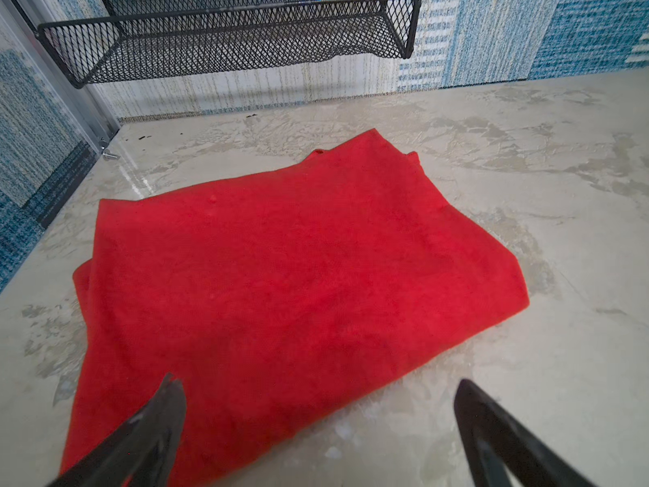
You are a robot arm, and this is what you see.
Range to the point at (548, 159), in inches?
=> 10.7 inches
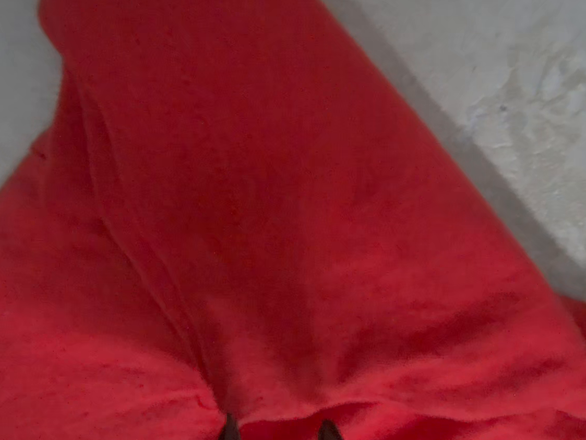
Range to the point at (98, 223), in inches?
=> 3.5 inches
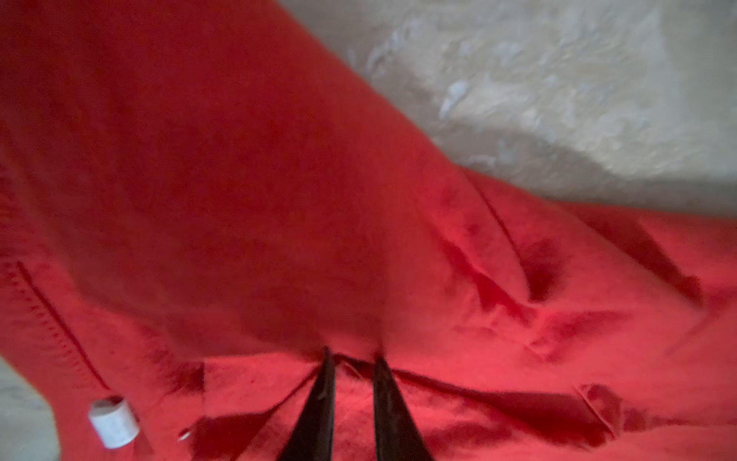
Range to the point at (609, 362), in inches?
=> 3.8 inches
